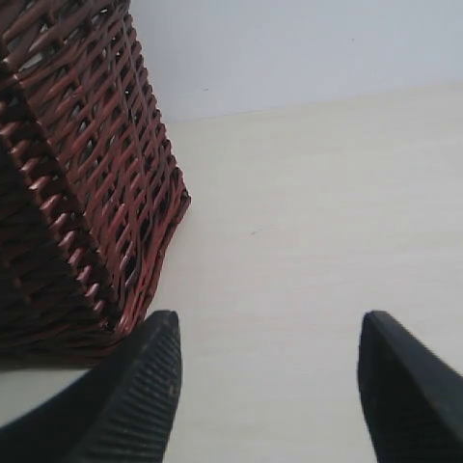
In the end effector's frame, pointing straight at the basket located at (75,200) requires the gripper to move down.
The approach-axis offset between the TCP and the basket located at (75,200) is 18.6 cm.
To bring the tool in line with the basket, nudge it left.
